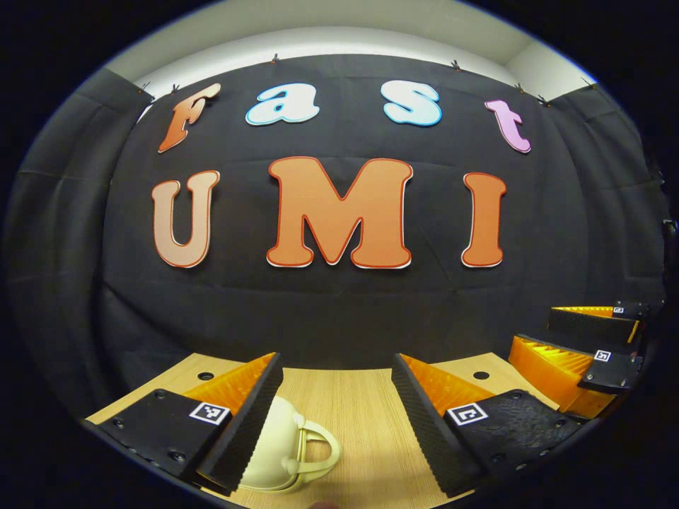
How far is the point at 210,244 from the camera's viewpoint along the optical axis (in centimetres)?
60.2

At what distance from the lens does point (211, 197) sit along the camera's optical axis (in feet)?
1.925

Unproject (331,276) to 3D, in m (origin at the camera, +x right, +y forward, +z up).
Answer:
(-0.023, 0.623, -0.070)

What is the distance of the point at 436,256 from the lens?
2.034ft

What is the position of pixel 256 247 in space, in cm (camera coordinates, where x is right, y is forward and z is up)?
(-23.5, 60.9, 2.2)

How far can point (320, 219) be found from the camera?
0.589 meters

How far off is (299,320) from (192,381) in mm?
468

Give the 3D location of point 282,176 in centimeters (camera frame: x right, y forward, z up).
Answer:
(-15.5, 57.2, 24.3)

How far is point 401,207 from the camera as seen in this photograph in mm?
591

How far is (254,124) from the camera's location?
0.559 metres

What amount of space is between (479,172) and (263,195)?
2.188 ft

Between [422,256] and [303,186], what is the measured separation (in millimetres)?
398

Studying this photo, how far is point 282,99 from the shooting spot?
1.808 ft

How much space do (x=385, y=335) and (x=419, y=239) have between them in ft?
1.163

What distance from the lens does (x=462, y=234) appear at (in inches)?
24.12

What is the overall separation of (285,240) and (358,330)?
37.8 cm

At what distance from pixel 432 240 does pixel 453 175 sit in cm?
24.0

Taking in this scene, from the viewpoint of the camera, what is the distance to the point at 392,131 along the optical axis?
0.566 meters
